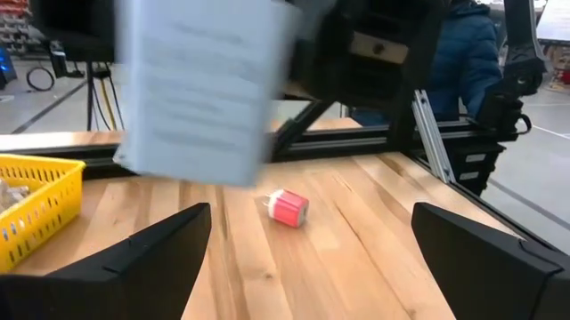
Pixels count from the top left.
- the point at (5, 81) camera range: 350 centimetres.
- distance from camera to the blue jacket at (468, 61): 106 centimetres.
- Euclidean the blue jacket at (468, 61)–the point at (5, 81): 483 centimetres.
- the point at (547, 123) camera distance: 327 centimetres.
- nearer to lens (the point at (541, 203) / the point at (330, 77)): The point at (330, 77).
